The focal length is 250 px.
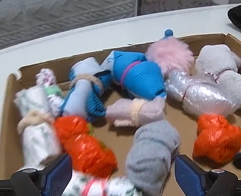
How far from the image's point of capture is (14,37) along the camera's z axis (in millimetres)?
1055

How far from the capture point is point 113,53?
32.2 centimetres

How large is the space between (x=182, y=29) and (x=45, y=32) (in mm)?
813

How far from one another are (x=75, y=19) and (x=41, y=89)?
96.3cm

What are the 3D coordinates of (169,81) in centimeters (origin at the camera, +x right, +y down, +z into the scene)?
(5.9, -1.9, 28.8)

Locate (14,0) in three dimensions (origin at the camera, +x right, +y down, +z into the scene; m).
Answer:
(-0.502, -0.461, 1.023)

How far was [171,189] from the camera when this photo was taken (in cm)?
21.4

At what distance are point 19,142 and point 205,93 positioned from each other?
0.208 m

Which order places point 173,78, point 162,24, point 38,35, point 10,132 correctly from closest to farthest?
point 10,132 → point 173,78 → point 162,24 → point 38,35

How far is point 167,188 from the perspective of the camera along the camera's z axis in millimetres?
215

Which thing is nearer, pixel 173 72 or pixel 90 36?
pixel 173 72

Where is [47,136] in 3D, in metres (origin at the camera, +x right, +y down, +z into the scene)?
(-0.071, 0.037, 0.230)

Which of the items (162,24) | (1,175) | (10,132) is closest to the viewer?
(1,175)

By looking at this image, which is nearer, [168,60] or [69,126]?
[69,126]

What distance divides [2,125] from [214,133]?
0.683ft

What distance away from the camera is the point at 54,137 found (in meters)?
0.234

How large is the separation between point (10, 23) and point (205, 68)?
992 millimetres

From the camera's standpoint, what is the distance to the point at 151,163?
0.197 meters

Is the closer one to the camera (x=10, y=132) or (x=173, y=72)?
(x=10, y=132)

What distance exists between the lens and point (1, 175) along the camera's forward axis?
0.597 feet

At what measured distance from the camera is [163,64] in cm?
29.9

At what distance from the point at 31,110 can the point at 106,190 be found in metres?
0.111

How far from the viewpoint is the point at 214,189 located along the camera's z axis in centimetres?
8.8
